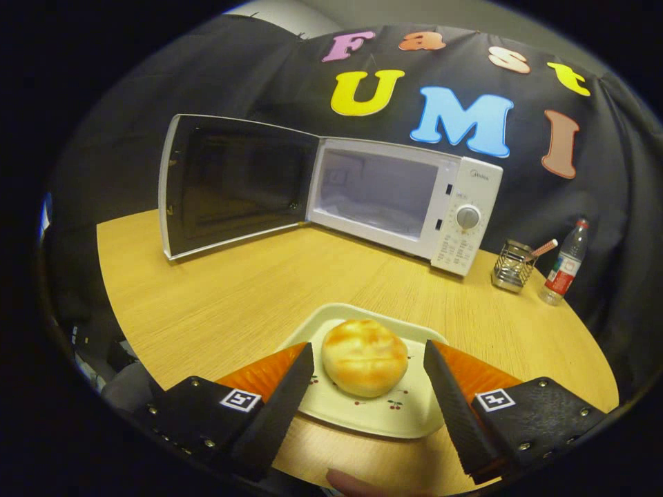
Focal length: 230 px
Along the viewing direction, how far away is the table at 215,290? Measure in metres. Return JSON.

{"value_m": 0.266}

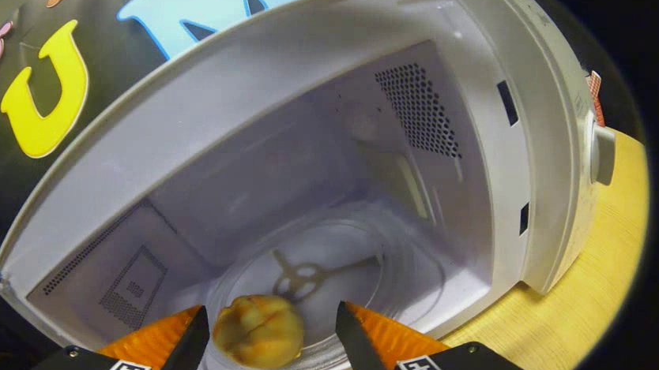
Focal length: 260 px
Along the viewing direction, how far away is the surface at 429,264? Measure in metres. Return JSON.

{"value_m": 0.197}

